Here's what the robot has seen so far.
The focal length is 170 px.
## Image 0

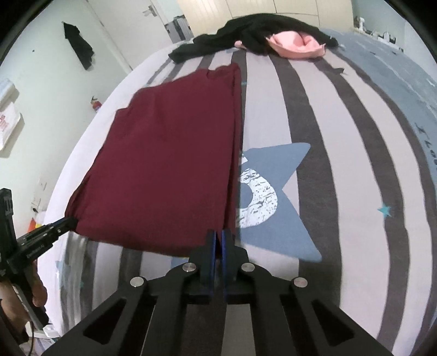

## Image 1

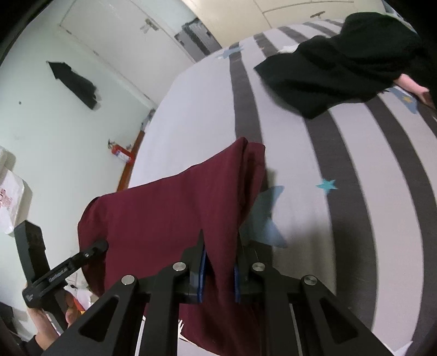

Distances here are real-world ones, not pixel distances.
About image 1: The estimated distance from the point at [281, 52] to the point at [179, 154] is 13.3 inches.
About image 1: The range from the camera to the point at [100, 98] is 51.4 inches.
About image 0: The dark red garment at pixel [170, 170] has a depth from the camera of 7.8 inches.
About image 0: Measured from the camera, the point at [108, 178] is 9.1 inches away.
